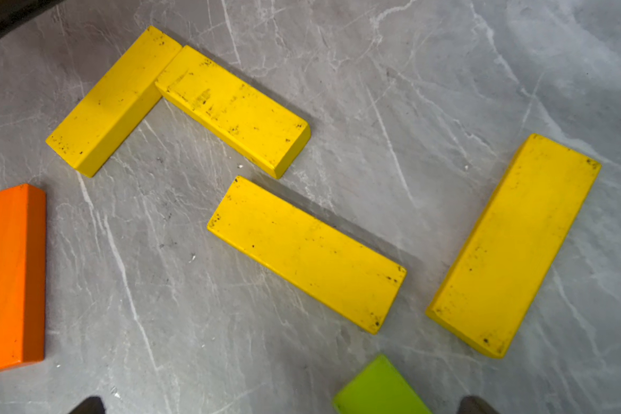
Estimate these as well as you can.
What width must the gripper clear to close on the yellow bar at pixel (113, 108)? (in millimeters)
Roughly 33 millimeters.

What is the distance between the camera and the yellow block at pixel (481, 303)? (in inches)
I'd estimate 5.7 inches.

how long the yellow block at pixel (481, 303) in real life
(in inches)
Looks like 3.6 inches.

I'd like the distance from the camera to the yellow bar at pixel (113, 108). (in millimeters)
The depth is 203 millimeters.

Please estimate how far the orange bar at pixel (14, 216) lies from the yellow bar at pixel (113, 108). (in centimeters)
About 7.7 centimeters.

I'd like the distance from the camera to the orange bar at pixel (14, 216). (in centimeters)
19.5 centimeters or so.

